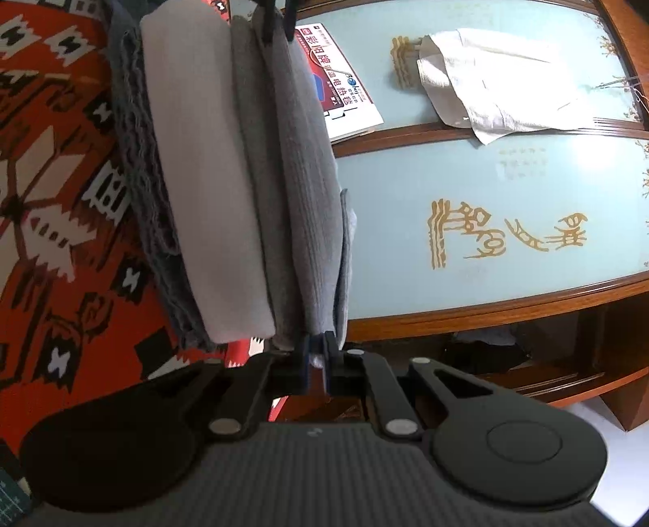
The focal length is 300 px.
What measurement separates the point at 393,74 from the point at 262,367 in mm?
1472

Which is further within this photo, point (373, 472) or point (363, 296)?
point (363, 296)

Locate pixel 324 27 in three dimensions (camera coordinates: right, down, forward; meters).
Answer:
(0.057, -1.192, 1.160)

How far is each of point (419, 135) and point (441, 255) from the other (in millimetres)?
516

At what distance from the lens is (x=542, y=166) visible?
98.3 centimetres

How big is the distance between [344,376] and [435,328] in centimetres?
117.1

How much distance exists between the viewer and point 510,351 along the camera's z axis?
2.043 meters

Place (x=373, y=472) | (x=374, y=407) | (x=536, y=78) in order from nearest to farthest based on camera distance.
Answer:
(x=373, y=472), (x=374, y=407), (x=536, y=78)

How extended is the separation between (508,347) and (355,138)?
2064mm

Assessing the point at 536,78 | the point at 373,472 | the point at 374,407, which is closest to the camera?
the point at 373,472

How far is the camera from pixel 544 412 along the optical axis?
5.0cm

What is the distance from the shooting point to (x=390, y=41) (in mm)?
1149

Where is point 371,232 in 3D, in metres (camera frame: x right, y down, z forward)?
(0.237, -0.137, 1.215)

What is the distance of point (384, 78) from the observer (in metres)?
1.178

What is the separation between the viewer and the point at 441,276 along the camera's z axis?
1.139 m

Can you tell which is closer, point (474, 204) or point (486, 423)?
point (486, 423)

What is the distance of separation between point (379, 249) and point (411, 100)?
2.292 ft

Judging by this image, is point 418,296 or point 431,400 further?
point 418,296

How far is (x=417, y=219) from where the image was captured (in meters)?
1.157

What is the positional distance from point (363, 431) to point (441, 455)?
0.057 ft

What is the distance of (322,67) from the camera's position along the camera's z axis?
1121 millimetres

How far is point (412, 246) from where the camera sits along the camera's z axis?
1.167m

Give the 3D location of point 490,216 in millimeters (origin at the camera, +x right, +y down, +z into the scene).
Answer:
(725, -201, 1069)
